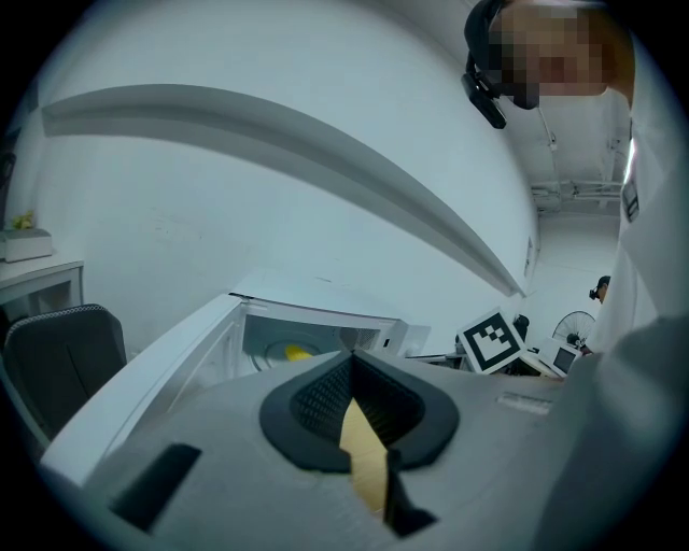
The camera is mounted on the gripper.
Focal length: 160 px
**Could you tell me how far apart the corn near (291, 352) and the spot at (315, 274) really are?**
33.5 centimeters

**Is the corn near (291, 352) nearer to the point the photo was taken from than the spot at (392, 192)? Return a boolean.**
true

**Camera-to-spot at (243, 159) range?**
47.7 centimeters

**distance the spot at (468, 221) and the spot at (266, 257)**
105.8 centimeters

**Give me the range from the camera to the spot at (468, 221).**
78.8 centimeters

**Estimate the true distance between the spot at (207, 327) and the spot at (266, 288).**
17.4 centimeters

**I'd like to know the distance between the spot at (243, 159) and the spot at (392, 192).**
66.8 centimeters

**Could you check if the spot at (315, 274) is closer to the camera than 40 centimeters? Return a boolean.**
false

